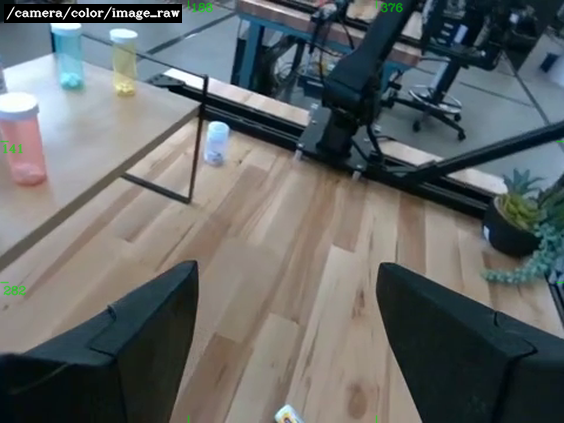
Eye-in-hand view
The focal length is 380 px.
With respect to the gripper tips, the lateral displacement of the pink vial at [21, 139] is 17.2 centimetres to the left.
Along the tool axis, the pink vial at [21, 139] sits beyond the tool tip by 16.0 centimetres.
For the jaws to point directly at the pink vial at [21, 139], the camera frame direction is up.
